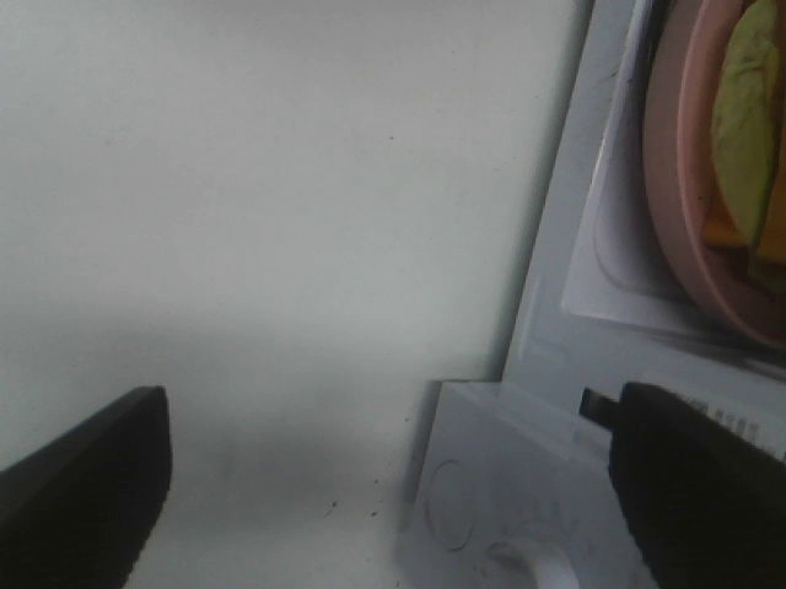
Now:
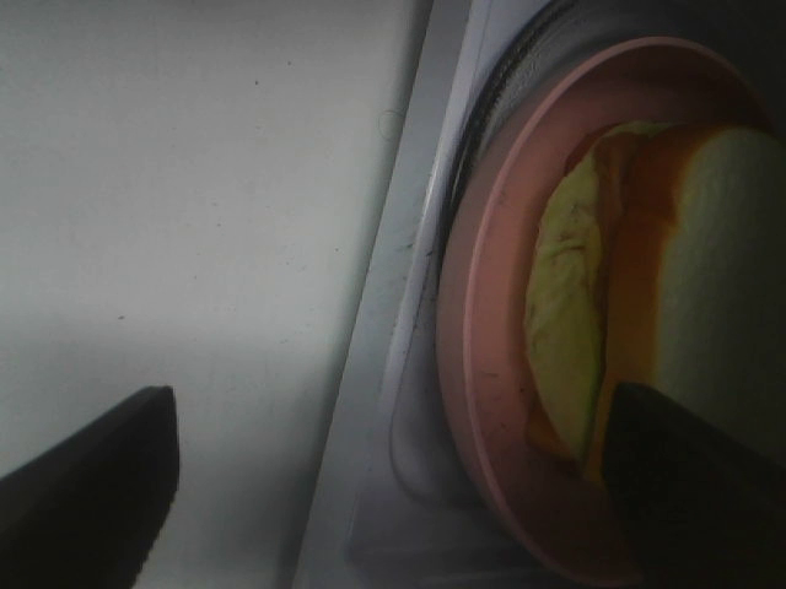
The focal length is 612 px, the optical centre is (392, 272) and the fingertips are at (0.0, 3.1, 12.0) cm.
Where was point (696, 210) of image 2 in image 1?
out of view
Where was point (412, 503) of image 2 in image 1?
[606, 281]
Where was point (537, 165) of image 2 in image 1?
[720, 2]
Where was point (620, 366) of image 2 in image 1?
out of view
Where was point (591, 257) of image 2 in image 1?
[768, 76]
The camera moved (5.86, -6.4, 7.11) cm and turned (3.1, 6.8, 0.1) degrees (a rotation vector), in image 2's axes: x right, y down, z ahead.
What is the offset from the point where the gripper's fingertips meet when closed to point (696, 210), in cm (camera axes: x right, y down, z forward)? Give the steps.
Match in image 1: out of view, so can't triangulate
Estimated depth: about 20.5 cm
Right of the camera = (x - centre x) * depth / focal length = (696 - 392) * 20.5 / 612 = 10.2 cm
Down from the camera = (y - centre y) * depth / focal length = (210 - 272) * 20.5 / 612 = -2.1 cm
Offset = (right, down, depth) - fingertips = (10.2, -2.1, 20.5) - (0.0, 3.1, 12.0) = (10.2, -5.2, 8.5) cm
Would the fingertips close on that exact spot? no
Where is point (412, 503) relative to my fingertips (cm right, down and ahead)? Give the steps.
Match in image 1: (606, 281)
Lens distortion: small
Without the rotation = (606, 281) rotated by (-3.1, -6.8, -0.1) degrees = (528, 313)
Shift in y = 313 - 503 = -190 px
Pixels from centre = 313 - 272 = 41 px
Depth = (focal length * move down - pixels from centre * move ahead) / shift = (612 * (-6.4) - 41 * 7.11) / (-190) = (-3916.8 - 291.51) / (-190) = -4208.31 / (-190) = 22.1 cm
Right of the camera = (x - centre x) * depth / focal length = (412 - 392) * 22.1 / 612 = 0.7 cm
Down from the camera = (y - centre y) * depth / focal length = (503 - 272) * 22.1 / 612 = 8.3 cm
Offset = (right, down, depth) - fingertips = (0.7, 8.3, 22.1) - (0.0, 3.1, 12.0) = (0.7, 5.2, 10.1) cm
Would the fingertips close on that exact spot? no
